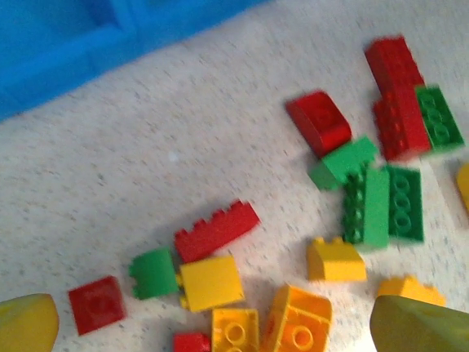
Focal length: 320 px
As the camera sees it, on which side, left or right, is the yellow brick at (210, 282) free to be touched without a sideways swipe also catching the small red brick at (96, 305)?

right

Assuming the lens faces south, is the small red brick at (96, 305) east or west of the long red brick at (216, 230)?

east

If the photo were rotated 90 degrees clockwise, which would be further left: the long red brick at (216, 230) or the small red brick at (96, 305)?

the small red brick

